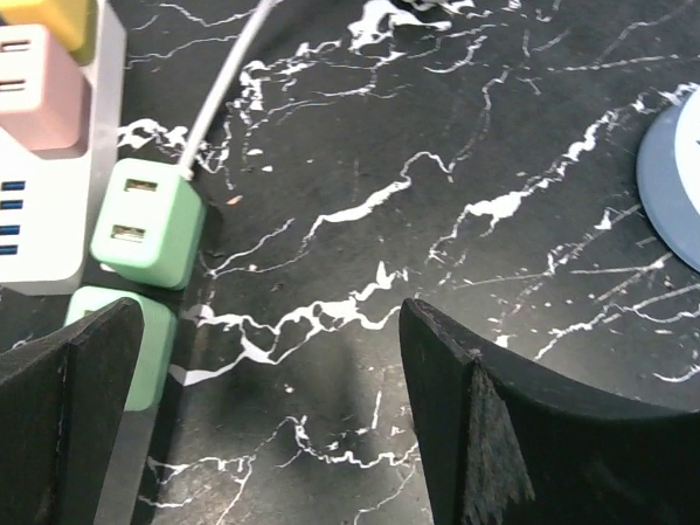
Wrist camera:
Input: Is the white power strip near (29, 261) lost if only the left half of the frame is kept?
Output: No.
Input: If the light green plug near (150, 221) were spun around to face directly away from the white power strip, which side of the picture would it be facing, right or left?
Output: Right.
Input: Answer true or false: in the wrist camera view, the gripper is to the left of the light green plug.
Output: False.
